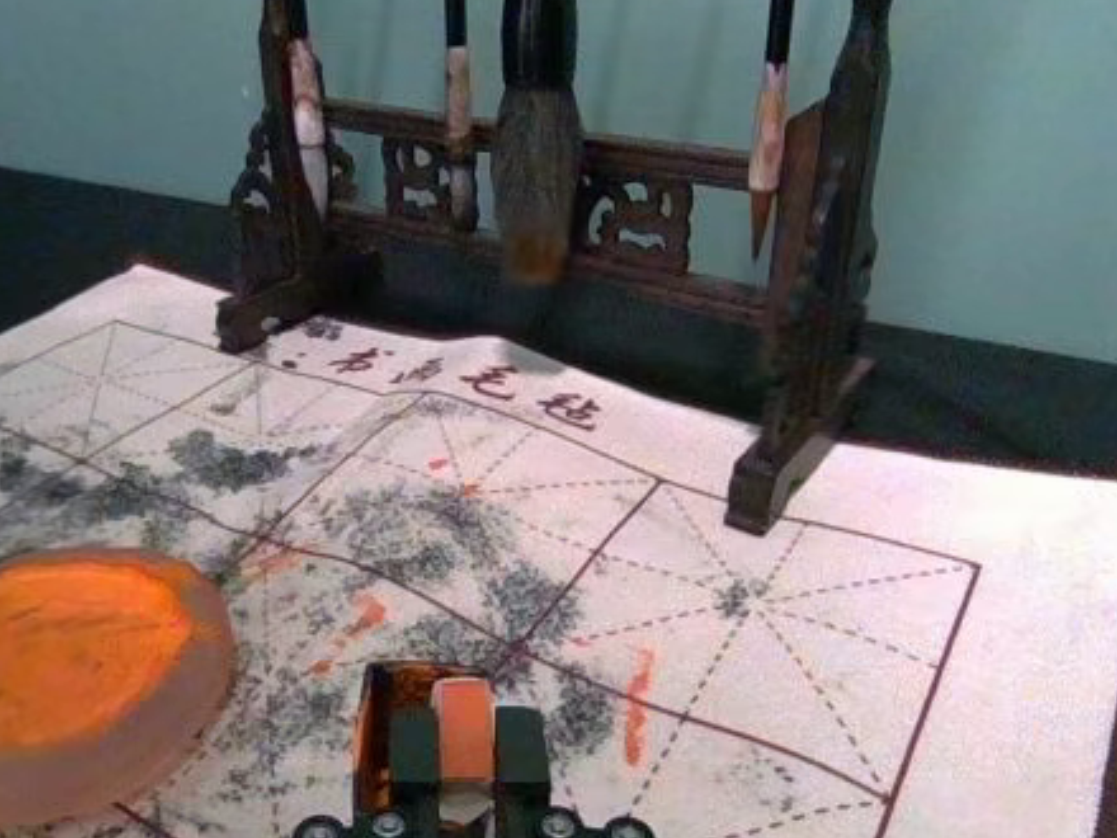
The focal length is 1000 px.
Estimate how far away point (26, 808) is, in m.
0.237
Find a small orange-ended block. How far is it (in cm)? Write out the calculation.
Pixel: (460, 724)
Endpoints: (463, 676), (463, 791)
Size in pixels = 791 - 676 = 115 px
Real size ≈ 1.7 cm
Distance = focal length × real size / size in pixels = 1000 × 1.7 / 115 = 14.8 cm
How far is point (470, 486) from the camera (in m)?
0.344
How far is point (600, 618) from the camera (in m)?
0.289
